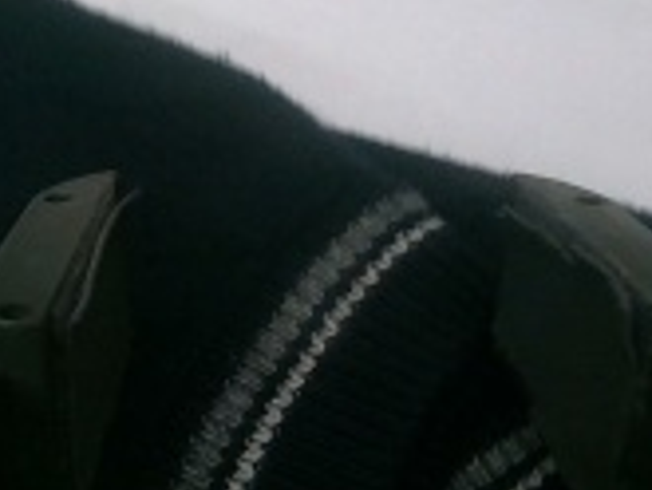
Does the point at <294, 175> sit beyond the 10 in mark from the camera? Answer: No.
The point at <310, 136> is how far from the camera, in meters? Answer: Close to 0.13 m.
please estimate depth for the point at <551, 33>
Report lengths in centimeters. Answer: 16 cm.
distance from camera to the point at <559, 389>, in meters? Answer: The point at <559, 389> sits about 0.09 m away.
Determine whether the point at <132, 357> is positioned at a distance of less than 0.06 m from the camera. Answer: No.
